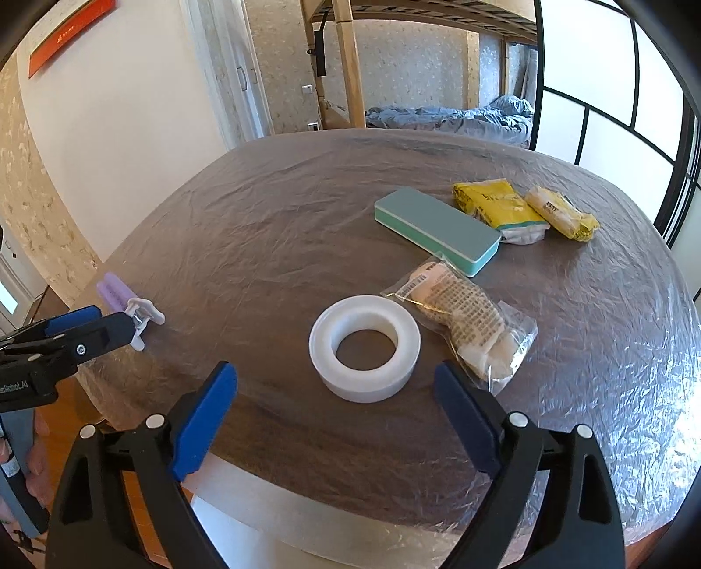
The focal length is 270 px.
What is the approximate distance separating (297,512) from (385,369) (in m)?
0.079

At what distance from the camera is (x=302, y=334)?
148mm

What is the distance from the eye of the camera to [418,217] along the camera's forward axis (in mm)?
177

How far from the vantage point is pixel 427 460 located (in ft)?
0.319

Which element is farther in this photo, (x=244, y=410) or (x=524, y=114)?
(x=524, y=114)

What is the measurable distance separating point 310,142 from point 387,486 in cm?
41.3

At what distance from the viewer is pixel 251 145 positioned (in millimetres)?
404

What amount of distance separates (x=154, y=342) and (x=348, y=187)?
8.43 inches

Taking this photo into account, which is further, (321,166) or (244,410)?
(321,166)

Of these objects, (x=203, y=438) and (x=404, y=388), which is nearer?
(x=203, y=438)

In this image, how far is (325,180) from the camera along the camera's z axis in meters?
0.262

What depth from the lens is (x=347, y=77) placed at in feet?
2.787

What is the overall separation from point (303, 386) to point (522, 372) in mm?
114

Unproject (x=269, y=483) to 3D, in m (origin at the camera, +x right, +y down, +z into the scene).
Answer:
(-0.032, 0.086, 0.100)

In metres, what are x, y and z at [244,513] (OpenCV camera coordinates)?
(-0.044, 0.102, 0.091)

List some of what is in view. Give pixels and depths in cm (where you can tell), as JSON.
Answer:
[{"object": "round table", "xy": [272, 228], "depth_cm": 21.8}, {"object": "bunk bed", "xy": [447, 116]}, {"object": "clear plastic packet", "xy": [465, 322]}, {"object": "teal block", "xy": [437, 230], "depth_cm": 16.7}, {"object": "white tape roll", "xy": [365, 347], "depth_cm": 13.8}]

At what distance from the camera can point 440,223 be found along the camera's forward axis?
171mm

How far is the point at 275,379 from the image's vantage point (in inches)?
5.23
